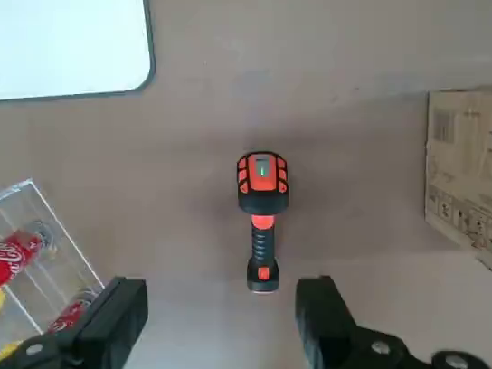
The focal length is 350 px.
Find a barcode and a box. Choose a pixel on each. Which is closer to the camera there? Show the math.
Barcode: pixel (443, 119), depth ≈ 46.8 cm
Box: pixel (479, 145), depth ≈ 39.6 cm
Depths: 39.6 < 46.8
Closer: box
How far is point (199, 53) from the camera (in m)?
0.50
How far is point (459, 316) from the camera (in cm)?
59.7
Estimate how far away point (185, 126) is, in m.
0.52
